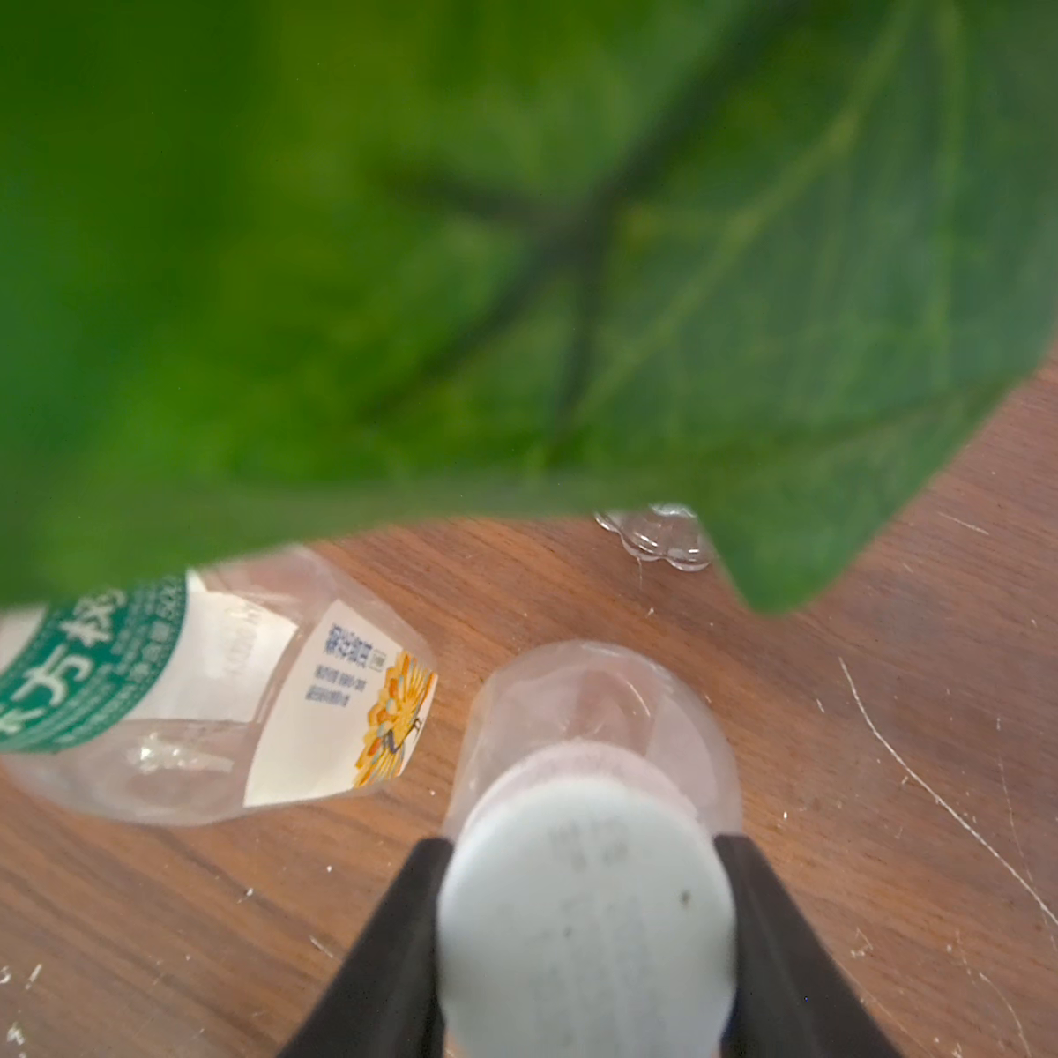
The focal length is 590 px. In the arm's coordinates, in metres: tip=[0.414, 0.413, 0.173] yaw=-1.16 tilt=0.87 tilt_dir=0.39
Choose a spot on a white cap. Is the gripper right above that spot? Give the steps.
White cap: at (584, 914)
Where the gripper would land: (562, 871)
Offset right in the picture ≈ 0.002 m
Offset up in the picture ≈ -0.002 m
Picture right, in the arm's axes = (cos(yaw), sin(yaw)) = (cos(-1.16), sin(-1.16)) = (0.399, -0.917)
Picture up, in the arm's axes = (-sin(yaw), cos(yaw)) = (0.917, 0.399)
Move = offset right × picture right + offset up × picture up = 0.002 × (0.399, -0.917) + (-0.002) × (0.917, 0.399) = (-0.001, -0.003) m
Goal = tip + move = (0.414, 0.413) + (-0.001, -0.003) = (0.413, 0.410) m
Distance to move = √((-0.001)² + (-0.003)²) = 0.003 m
Lined up (within 0.02 m)? 0.003 < 0.02, so yes
